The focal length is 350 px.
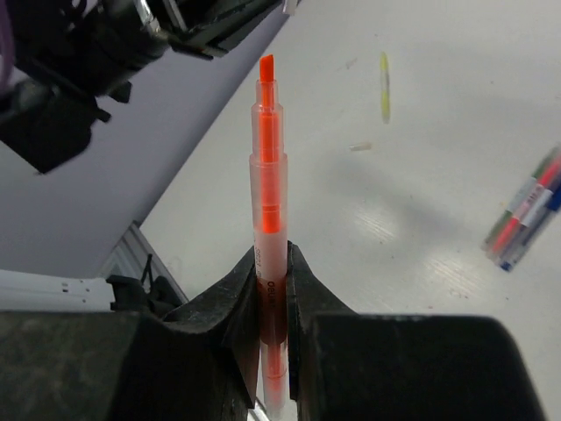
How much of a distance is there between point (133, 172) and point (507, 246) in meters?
0.708

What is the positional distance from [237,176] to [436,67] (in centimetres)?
39.5

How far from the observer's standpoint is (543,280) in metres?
0.363

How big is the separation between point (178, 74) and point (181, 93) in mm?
40

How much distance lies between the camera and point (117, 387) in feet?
0.098

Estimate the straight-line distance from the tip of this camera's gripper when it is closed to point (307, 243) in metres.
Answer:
0.393

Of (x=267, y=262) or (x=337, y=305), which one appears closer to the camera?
(x=337, y=305)

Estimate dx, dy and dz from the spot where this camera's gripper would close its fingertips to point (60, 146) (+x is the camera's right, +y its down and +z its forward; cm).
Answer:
(-19.1, -7.3, 14.7)

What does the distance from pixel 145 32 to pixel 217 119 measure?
53.1 centimetres

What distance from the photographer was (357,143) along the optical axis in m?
0.556

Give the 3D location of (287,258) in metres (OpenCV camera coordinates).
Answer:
(0.000, 0.016, 0.109)

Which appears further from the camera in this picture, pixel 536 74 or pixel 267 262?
pixel 536 74

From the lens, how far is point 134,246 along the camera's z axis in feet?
2.543

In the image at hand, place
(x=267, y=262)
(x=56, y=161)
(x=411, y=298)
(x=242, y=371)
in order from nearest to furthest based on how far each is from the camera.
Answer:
1. (x=242, y=371)
2. (x=267, y=262)
3. (x=56, y=161)
4. (x=411, y=298)

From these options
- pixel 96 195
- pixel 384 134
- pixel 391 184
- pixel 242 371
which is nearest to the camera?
pixel 242 371

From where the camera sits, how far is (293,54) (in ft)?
2.379

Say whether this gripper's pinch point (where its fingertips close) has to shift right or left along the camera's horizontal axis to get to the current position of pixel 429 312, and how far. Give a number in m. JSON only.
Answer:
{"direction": "right", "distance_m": 0.176}

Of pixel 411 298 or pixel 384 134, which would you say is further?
pixel 384 134

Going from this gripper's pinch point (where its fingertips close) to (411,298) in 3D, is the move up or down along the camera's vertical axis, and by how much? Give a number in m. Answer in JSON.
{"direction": "down", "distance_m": 0.094}

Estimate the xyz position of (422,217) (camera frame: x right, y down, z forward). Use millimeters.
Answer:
(179, 11, 458)

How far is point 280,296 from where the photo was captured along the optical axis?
87 mm

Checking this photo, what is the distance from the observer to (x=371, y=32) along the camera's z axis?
629 mm

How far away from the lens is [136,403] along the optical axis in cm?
3.0

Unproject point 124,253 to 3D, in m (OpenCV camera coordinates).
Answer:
(-0.371, 0.103, 0.784)

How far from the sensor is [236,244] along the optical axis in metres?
0.618

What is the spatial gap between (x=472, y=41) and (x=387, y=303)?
0.407 meters
